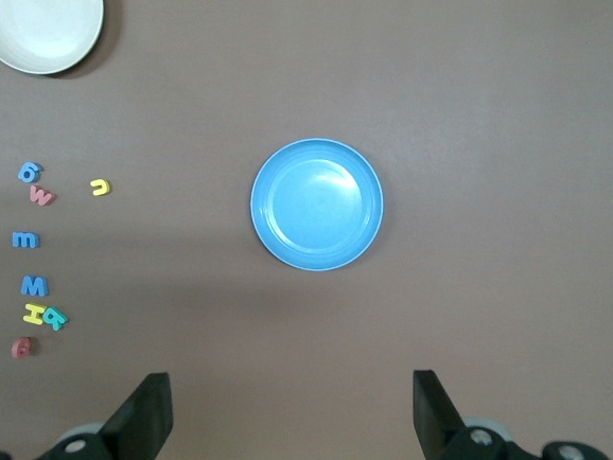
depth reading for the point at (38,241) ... 67.1 cm
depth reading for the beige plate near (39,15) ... 62.8 cm
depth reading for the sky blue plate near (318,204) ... 62.9 cm
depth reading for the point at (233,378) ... 67.4 cm
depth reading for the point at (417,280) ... 63.5 cm
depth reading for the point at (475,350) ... 64.0 cm
